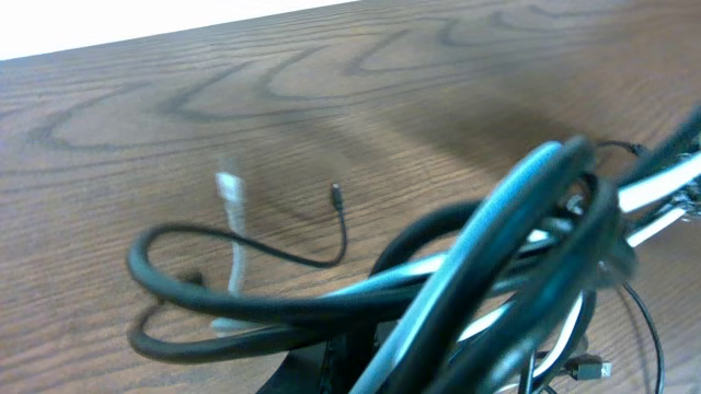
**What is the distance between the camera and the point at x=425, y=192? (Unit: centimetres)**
It's 35.8 cm away.

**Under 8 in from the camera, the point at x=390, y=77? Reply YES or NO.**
NO.

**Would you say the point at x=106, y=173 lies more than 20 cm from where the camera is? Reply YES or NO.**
YES.

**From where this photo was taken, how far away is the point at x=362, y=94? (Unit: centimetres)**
Approximately 39.5 cm.

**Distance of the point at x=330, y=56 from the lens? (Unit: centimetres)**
That's 41.1 cm.

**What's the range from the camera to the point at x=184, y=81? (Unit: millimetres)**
366 mm, roughly.

